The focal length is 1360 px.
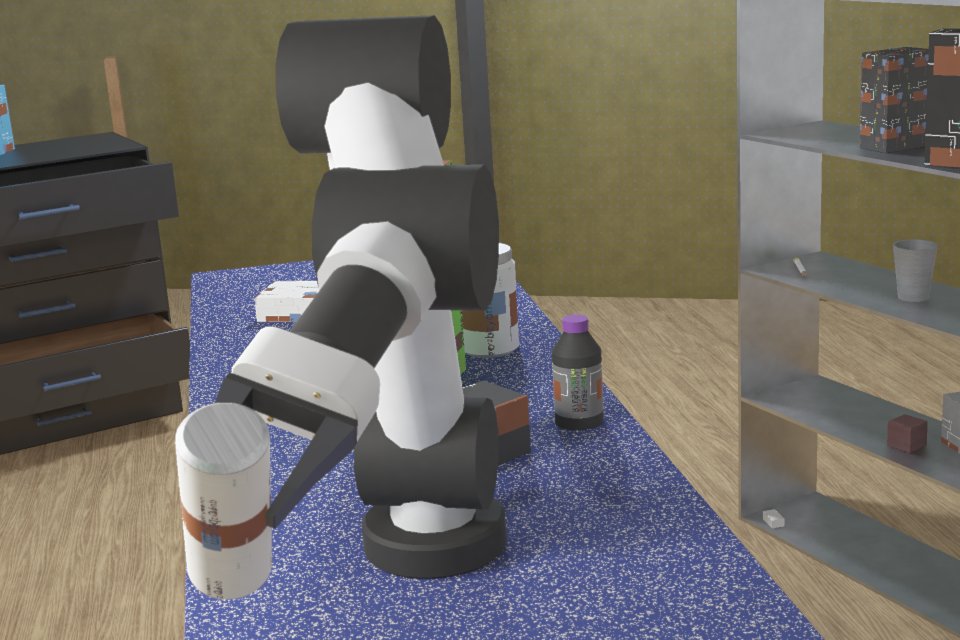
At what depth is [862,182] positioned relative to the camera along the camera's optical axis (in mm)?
3938

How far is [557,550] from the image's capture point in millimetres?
1304

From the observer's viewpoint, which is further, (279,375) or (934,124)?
(934,124)

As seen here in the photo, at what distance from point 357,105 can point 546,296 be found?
10.754ft

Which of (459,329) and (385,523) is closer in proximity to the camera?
(385,523)

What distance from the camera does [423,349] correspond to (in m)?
1.188

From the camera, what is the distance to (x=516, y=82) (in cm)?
411.7

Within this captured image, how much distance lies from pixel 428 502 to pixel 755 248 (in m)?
1.453

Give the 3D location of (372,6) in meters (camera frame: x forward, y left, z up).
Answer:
(4.162, 0.329, 0.960)

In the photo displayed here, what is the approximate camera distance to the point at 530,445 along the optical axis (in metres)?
1.531

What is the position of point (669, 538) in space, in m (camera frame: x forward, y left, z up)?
(1.314, -0.183, -0.211)

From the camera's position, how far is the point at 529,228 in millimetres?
4248

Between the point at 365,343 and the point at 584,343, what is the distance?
69.3 cm

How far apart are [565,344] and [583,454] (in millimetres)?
133

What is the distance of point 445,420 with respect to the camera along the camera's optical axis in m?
1.237

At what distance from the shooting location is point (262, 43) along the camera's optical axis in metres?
4.293

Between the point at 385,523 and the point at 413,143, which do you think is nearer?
the point at 413,143

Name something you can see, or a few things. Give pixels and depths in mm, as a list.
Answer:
- can [225, 499]: 778 mm
